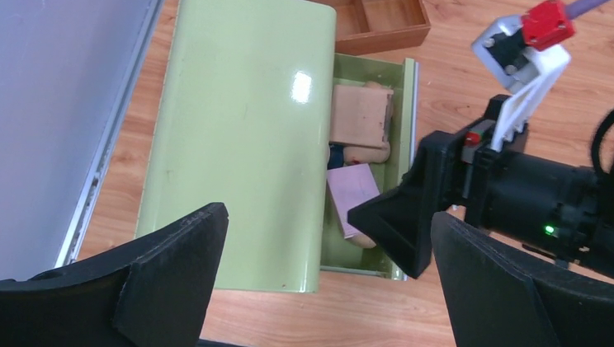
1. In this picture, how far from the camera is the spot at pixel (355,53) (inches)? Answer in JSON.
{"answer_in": 20.9}
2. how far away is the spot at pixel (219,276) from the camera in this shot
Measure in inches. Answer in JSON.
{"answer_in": 11.0}
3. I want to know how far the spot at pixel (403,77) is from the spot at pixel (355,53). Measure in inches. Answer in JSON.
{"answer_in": 6.4}
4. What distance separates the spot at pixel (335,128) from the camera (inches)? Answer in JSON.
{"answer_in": 15.2}
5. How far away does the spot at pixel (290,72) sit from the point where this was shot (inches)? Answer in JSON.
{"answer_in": 12.7}
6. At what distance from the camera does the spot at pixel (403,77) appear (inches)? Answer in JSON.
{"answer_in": 15.3}
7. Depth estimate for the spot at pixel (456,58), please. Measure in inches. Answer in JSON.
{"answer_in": 21.4}
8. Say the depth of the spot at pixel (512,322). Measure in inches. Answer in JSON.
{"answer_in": 3.2}
